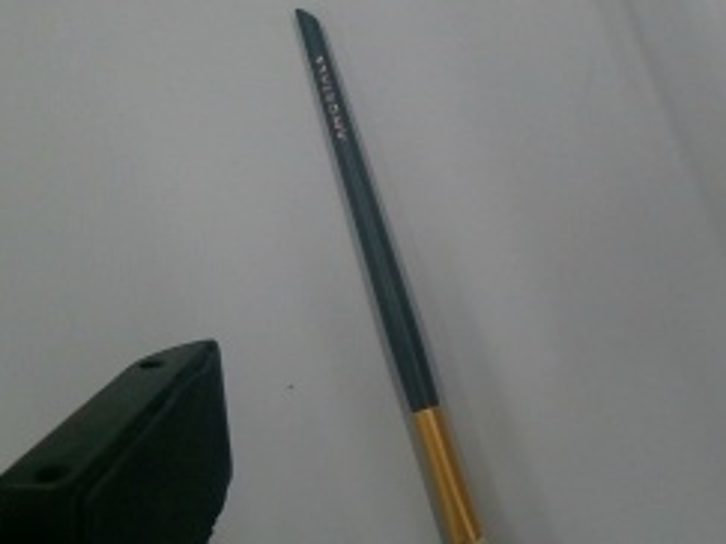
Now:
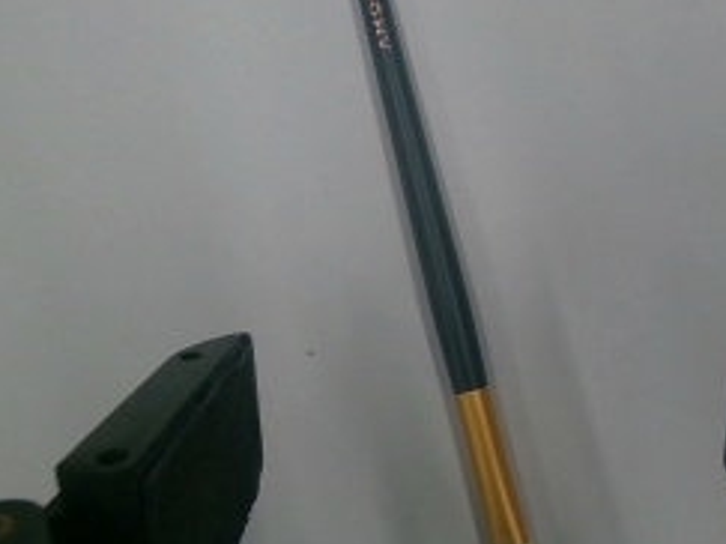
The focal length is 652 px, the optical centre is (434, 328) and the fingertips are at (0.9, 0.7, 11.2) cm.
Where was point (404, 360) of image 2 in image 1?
[368, 387]
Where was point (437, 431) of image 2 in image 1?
[399, 446]
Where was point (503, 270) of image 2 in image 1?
[448, 308]
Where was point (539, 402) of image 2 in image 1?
[484, 417]
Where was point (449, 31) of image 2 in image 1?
[394, 123]
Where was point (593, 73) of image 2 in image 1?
[513, 149]
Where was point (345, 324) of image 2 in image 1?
[316, 359]
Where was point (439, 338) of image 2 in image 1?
[397, 366]
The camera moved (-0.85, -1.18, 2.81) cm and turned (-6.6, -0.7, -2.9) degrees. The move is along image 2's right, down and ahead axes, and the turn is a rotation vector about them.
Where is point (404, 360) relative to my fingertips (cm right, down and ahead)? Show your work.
Same point in image 1: (368, 387)
Lens distortion: small
With the camera's turn undone = (368, 387) rotated by (6.6, 0.7, 2.9) degrees = (375, 309)
Disparity in y = 309 - 360 = -51 px
Pixels from centre = 309 - 328 = -19 px
Depth = (focal length * move down - pixels from centre * move ahead) / disparity = (652 * (-1.18) - (-19) * 2.81) / (-51) = (-769.36 - (-53.39)) / (-51) = -715.97 / (-51) = 14.0 cm
Right of the camera = (x - centre x) * depth / focal length = (404 - 434) * 14.0 / 652 = -0.6 cm
Down from the camera = (y - centre y) * depth / focal length = (360 - 328) * 14.0 / 652 = 0.7 cm
Offset = (right, down, depth) - fingertips = (-0.6, 0.7, 14.0) - (0.9, 0.7, 11.2) = (-1.5, 0.0, 2.8) cm
Is that point where the fingertips would close? no
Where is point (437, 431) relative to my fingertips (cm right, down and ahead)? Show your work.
Same point in image 1: (399, 446)
Lens distortion: small
With the camera's turn undone = (399, 446) rotated by (6.6, 0.7, 2.9) degrees = (403, 368)
Disparity in y = 368 - 431 = -63 px
Pixels from centre = 368 - 328 = 40 px
Depth = (focal length * move down - pixels from centre * move ahead) / disparity = (652 * (-1.18) - 40 * 2.81) / (-63) = (-769.36 - 112.4) / (-63) = -881.76 / (-63) = 14.0 cm
Right of the camera = (x - centre x) * depth / focal length = (437 - 434) * 14.0 / 652 = 0.1 cm
Down from the camera = (y - centre y) * depth / focal length = (431 - 328) * 14.0 / 652 = 2.2 cm
Offset = (right, down, depth) - fingertips = (0.1, 2.2, 14.0) - (0.9, 0.7, 11.2) = (-0.8, 1.5, 2.8) cm
Is that point where the fingertips would close? no
